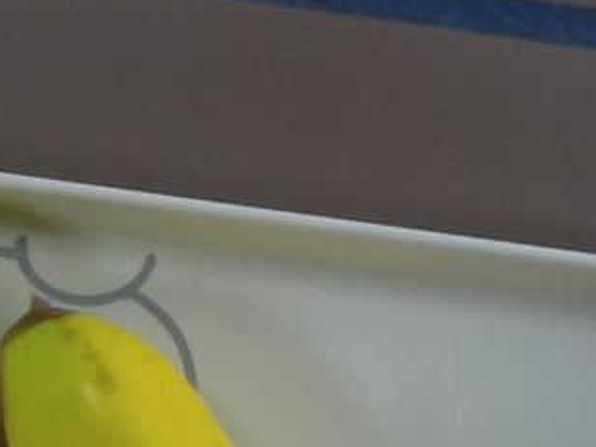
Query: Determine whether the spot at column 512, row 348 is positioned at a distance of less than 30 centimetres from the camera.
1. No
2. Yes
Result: 2
